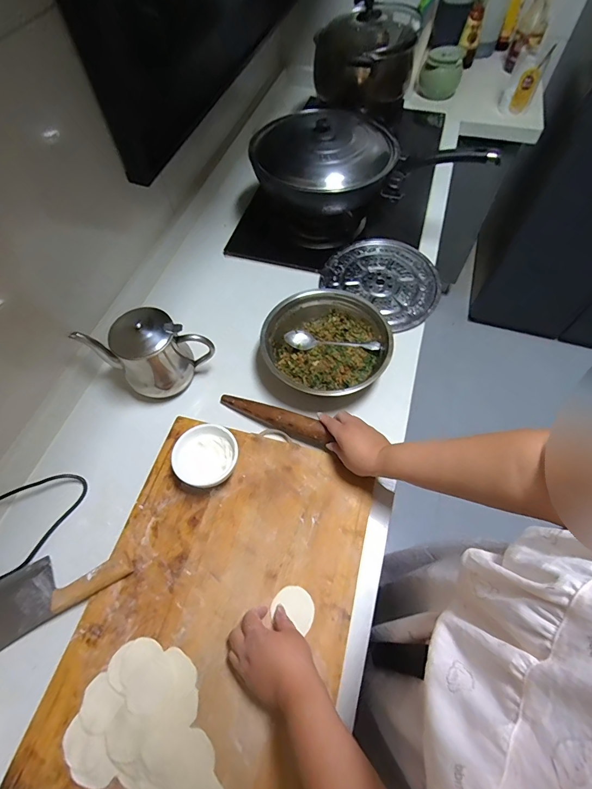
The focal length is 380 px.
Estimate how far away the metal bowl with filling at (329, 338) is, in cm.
69.5
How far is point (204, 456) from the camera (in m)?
0.561
